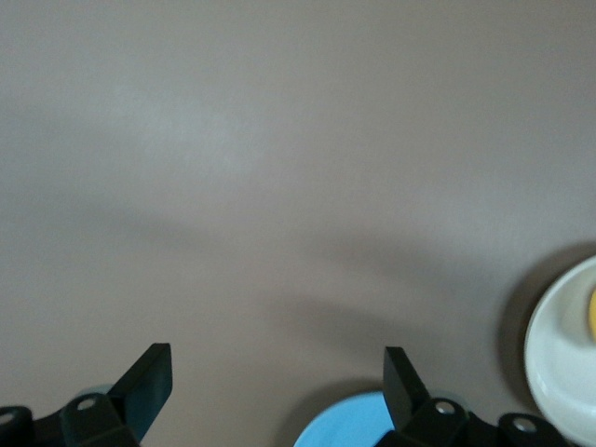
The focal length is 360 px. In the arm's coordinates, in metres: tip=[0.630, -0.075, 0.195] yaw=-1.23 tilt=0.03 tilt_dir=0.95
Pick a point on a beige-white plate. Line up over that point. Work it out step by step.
Beige-white plate: pixel (560, 363)
Spot straight below the gripper: (294, 277)
Error right in the image ~ 0.262 m
Error up in the image ~ -0.092 m
Image right, in the arm's axes = (cos(yaw), sin(yaw)) = (cos(-1.23), sin(-1.23)) = (0.334, -0.942)
Image up, in the arm's axes = (-sin(yaw), cos(yaw)) = (0.942, 0.334)
Move = error right * image right + error up * image up = 0.262 * (0.334, -0.942) + (-0.092) * (0.942, 0.334) = (0.001, -0.278) m
Target = tip + move = (0.630, -0.075) + (0.001, -0.278) = (0.631, -0.353) m
Distance to move = sqrt(0.001**2 + (-0.278)**2) = 0.278 m
Lined up already (within 0.02 m)? 0.278 >= 0.02, so no
